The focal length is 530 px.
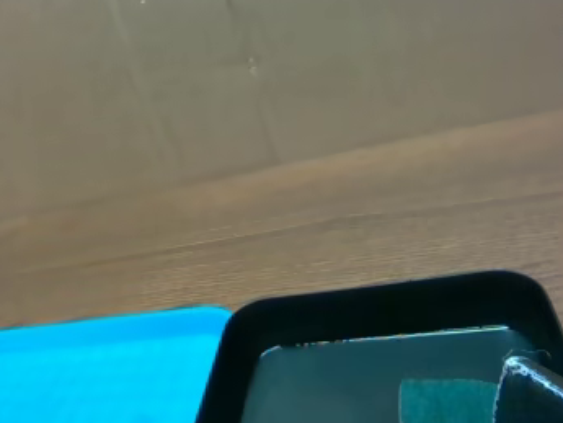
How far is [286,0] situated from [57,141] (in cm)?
35.9

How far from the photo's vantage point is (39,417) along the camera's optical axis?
37.2cm

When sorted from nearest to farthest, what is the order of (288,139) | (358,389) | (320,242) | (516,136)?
(358,389) → (320,242) → (516,136) → (288,139)

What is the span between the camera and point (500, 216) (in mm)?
433

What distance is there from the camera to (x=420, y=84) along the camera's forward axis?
58.4 centimetres

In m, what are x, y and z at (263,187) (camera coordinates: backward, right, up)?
(-0.607, -0.022, 0.028)

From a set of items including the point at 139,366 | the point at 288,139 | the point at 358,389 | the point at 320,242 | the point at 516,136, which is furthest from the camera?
the point at 288,139

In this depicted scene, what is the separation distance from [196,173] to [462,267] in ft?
1.271

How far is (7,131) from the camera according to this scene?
69.8 centimetres

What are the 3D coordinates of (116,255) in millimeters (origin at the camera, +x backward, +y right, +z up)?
(-560, -178, -47)

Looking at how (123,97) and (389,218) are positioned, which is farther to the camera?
(123,97)

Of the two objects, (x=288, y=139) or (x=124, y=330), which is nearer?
(x=124, y=330)

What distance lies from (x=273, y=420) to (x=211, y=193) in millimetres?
357

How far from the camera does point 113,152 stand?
687 mm

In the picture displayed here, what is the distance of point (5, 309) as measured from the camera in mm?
528

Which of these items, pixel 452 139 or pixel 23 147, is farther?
pixel 23 147

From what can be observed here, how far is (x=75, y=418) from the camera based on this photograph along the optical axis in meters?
0.363

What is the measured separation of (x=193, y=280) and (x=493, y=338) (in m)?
0.256

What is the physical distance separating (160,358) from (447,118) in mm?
402

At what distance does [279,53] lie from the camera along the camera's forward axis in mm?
590

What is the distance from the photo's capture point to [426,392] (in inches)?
10.57

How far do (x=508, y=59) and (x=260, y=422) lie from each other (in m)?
0.446

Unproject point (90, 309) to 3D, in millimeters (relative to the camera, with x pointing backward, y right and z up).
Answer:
(-482, -178, -91)
